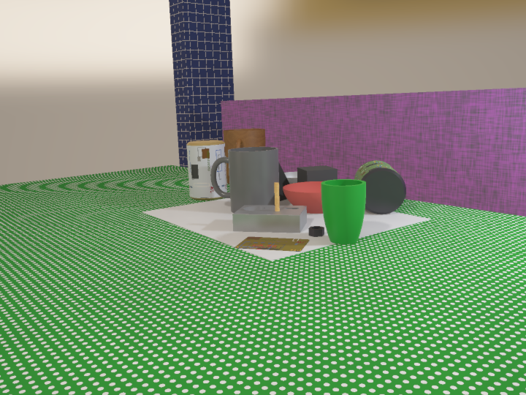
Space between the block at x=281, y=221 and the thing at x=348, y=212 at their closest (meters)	0.045m
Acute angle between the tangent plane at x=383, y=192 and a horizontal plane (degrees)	90 degrees
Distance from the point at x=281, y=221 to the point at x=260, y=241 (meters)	0.057m
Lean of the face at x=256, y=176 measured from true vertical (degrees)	0 degrees
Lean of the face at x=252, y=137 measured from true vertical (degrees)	0 degrees
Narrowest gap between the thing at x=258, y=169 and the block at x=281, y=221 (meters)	0.043m
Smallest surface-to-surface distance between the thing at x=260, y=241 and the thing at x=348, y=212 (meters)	0.025m
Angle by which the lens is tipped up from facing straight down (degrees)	79 degrees
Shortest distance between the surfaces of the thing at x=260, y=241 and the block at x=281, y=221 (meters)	0.028m
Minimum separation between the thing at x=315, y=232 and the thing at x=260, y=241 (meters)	0.016m
